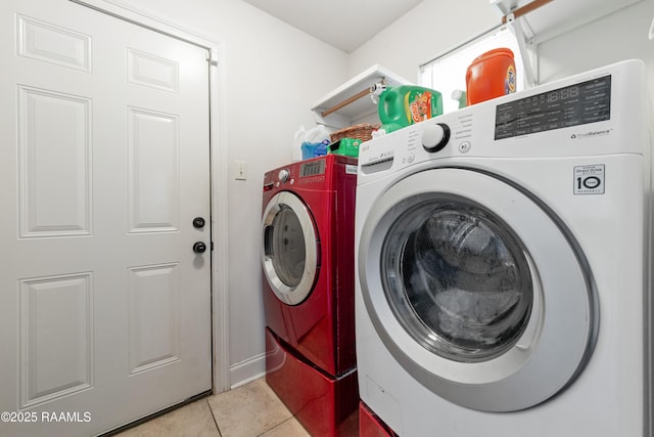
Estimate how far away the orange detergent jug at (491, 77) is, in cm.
75.2
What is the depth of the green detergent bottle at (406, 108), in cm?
112.2
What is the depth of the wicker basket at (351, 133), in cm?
134.8
